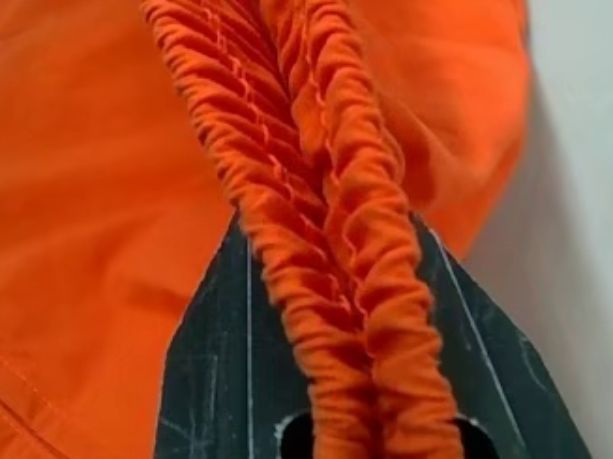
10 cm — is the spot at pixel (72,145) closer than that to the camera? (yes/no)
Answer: no
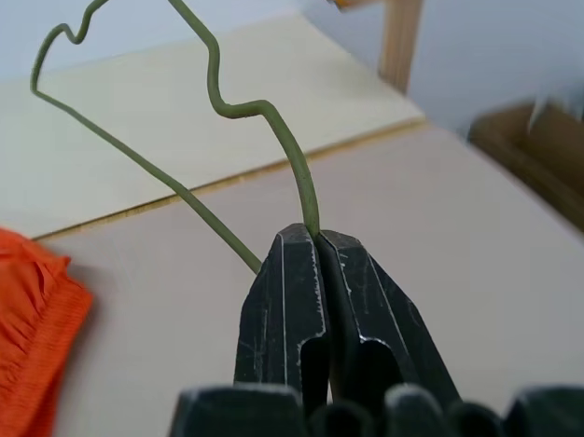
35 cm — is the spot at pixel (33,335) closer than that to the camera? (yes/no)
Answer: yes
